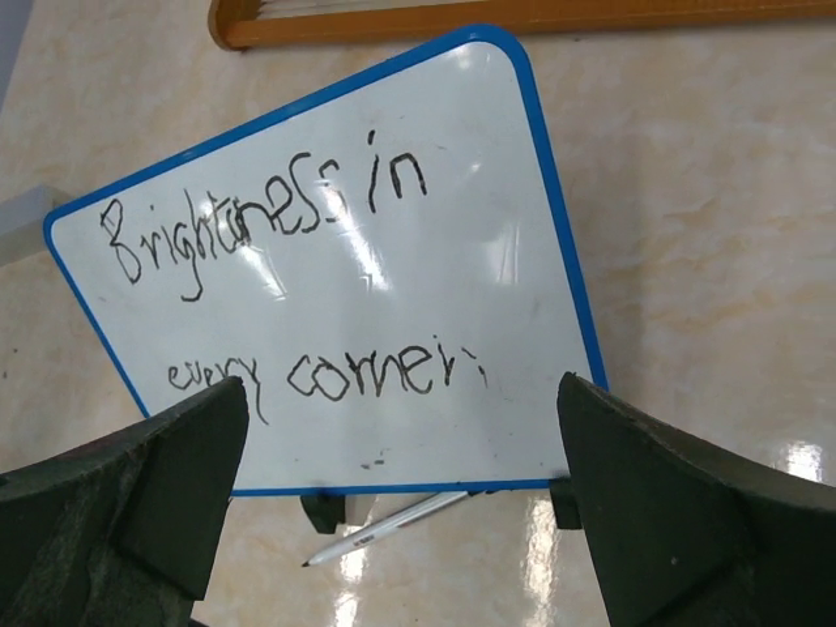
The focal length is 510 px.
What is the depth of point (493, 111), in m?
0.196
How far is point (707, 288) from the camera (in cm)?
27.4
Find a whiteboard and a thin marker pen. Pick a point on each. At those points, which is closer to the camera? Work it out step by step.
Whiteboard: at (431, 280), depth ≈ 23.4 cm
Thin marker pen: at (392, 523), depth ≈ 31.7 cm
Depths: 23.4 < 31.7
Closer: whiteboard
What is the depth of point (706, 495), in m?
0.078
